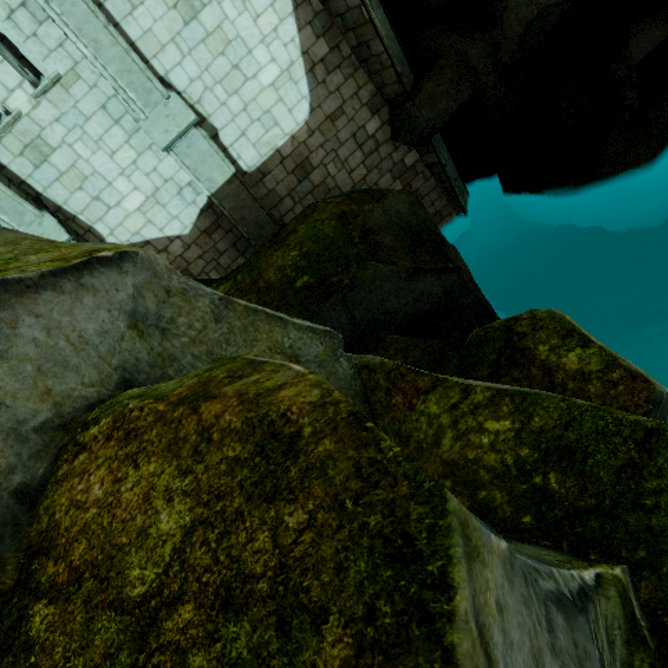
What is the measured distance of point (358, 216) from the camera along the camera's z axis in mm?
8229

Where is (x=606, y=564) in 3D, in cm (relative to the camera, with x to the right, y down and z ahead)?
(119, 102, 205)

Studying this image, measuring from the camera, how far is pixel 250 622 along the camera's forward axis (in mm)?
1118

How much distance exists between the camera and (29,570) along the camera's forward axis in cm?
148

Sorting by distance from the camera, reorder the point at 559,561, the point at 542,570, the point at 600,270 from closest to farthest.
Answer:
the point at 542,570
the point at 559,561
the point at 600,270

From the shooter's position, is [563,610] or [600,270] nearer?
[563,610]

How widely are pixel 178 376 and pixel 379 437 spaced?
1564mm

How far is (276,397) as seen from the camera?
1508mm

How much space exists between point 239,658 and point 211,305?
7.39 ft

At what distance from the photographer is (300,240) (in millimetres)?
8308

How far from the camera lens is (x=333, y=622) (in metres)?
1.06

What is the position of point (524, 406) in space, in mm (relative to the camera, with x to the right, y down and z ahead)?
(1123, 435, 2728)

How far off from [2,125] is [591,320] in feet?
44.1

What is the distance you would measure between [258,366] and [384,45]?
9.32 metres

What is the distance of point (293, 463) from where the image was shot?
4.39 feet

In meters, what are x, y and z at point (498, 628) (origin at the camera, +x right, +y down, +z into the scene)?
(0.39, 0.71, 1.11)

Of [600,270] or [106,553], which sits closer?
[106,553]

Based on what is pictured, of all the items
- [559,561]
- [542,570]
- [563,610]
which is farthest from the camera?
[559,561]

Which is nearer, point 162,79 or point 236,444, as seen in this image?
point 236,444

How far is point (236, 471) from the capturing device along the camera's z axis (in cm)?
138

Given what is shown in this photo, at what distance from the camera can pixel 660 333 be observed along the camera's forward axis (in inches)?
428

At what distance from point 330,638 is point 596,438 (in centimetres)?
199

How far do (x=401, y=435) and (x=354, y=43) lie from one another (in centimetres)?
885
